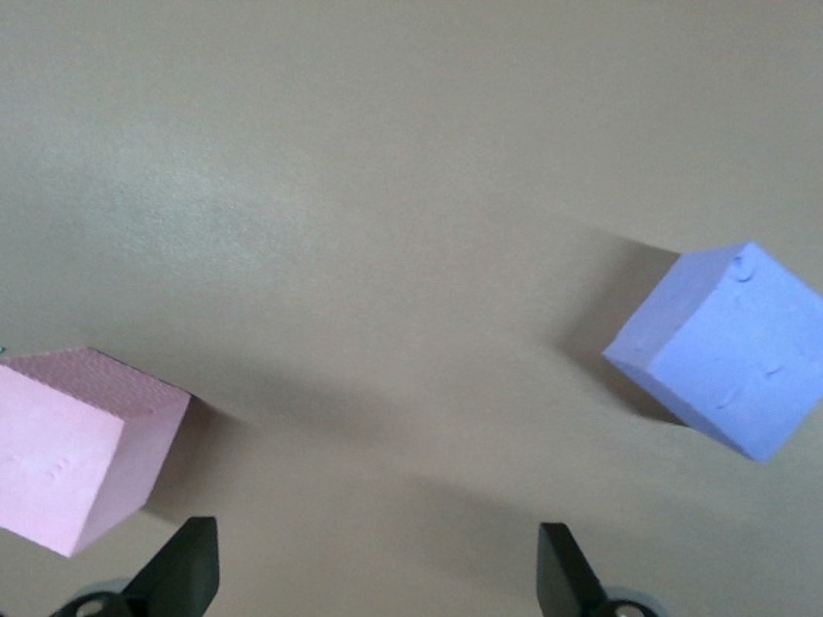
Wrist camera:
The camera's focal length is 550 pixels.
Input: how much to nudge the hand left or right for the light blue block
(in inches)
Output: Right by 5.2 inches
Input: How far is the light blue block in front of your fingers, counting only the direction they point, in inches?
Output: 1.7 inches
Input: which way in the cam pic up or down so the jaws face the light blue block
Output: Up
